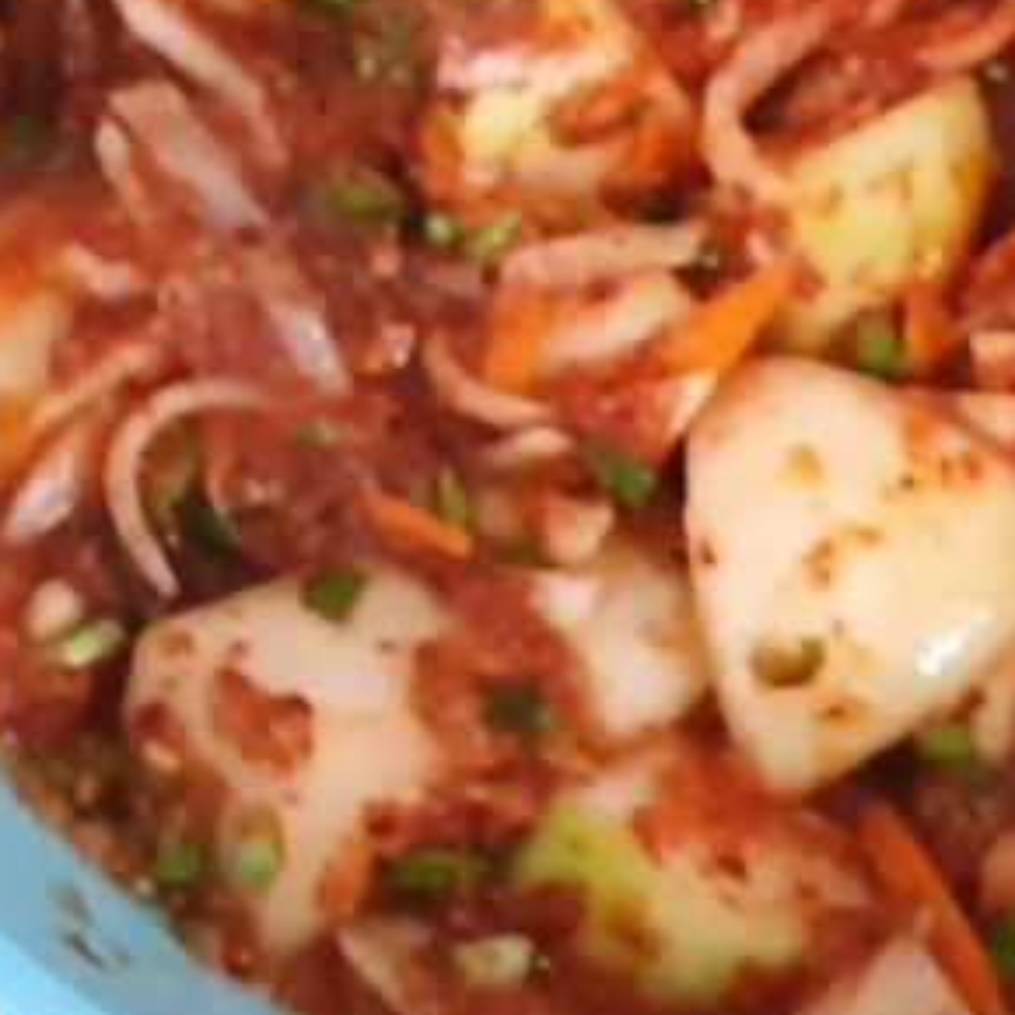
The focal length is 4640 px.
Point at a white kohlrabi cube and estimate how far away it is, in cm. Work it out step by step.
Location: (855, 565)
Endpoints: (852, 768), (855, 376)
Span in pixels = sqrt((855 - 852)^2 + (768 - 376)^2) = 392 px
True span ≈ 3.4 cm
Distance from the camera = focal length * true span / span in pixels = 4640 * 3.4 / 392 = 40.2 cm
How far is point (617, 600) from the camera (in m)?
0.413
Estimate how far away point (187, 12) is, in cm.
42.4
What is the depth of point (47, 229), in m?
0.412
